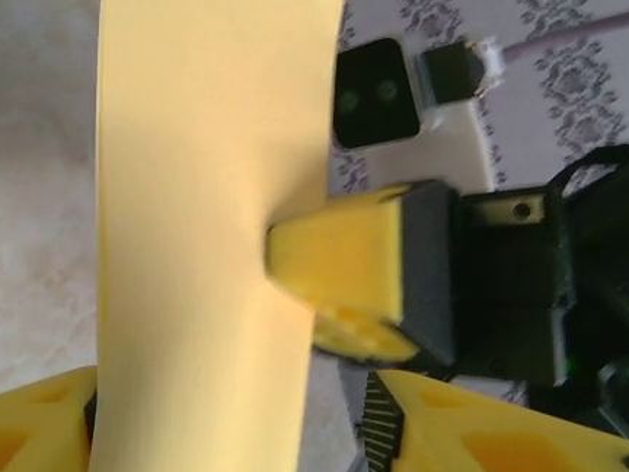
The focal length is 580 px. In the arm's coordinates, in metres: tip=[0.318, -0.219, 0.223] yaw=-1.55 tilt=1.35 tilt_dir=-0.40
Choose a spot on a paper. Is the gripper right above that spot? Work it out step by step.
Paper: at (214, 153)
Spot straight below the gripper: left of the image
Gap right in the image ≈ 0.009 m
Gap up in the image ≈ 0.065 m
Image right, in the arm's axes = (cos(yaw), sin(yaw)) = (cos(-1.55), sin(-1.55)) = (0.021, -1.000)
Image up, in the arm's axes = (-sin(yaw), cos(yaw)) = (1.000, 0.021)
Move = gap right · image right + gap up · image up = 0.009 · (0.021, -1.000) + 0.065 · (1.000, 0.021) = (0.065, -0.008) m
New position = tip + move = (0.318, -0.219) + (0.065, -0.008) = (0.383, -0.227) m
Distance to move = √(0.065² + (-0.008)²) = 0.065 m
Lined up (within 0.02 m)? 0.065 ≥ 0.02, so no
